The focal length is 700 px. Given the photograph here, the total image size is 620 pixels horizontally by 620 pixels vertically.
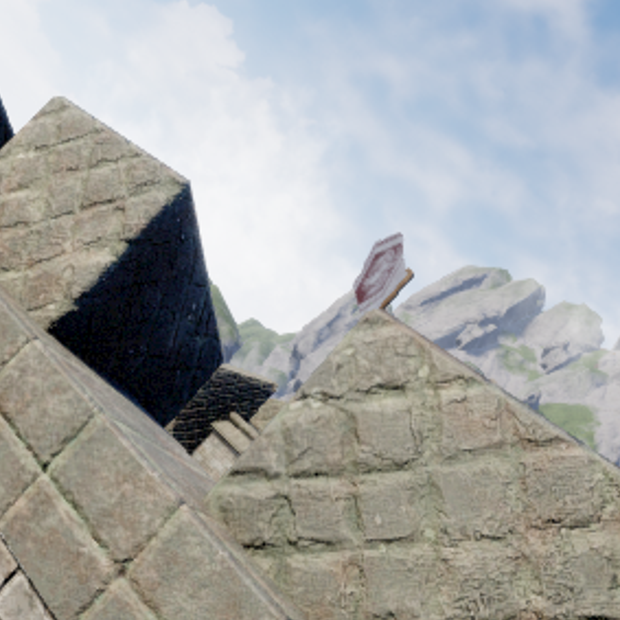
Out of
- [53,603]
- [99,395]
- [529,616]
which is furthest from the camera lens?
[99,395]

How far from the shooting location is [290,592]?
2287 millimetres

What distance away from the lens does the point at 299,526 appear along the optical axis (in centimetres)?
238

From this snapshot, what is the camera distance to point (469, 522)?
2.21 metres

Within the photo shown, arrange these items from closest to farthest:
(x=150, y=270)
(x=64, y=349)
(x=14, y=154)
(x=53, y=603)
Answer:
1. (x=53, y=603)
2. (x=64, y=349)
3. (x=150, y=270)
4. (x=14, y=154)

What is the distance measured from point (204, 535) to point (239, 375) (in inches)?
469

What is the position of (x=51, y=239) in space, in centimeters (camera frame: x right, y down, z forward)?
(-131, -35, 349)

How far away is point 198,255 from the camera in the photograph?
365cm

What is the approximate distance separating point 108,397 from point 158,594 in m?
1.05

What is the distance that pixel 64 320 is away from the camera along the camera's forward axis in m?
3.25

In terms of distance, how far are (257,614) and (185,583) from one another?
0.26 m

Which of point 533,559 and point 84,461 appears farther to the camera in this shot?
point 84,461

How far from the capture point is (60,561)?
230 cm

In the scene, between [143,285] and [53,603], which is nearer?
[53,603]

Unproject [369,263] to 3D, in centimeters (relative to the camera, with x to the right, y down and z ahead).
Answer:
(106, -83, 1289)

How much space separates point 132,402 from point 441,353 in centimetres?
166

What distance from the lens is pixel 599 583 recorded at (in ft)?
6.62

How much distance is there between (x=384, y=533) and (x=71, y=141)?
2739mm

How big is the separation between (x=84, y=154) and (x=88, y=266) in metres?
0.76

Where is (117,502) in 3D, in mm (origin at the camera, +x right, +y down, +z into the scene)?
(-652, 651, 2335)

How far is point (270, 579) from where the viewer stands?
7.56ft

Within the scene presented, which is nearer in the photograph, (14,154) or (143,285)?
(143,285)

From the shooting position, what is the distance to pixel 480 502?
223cm
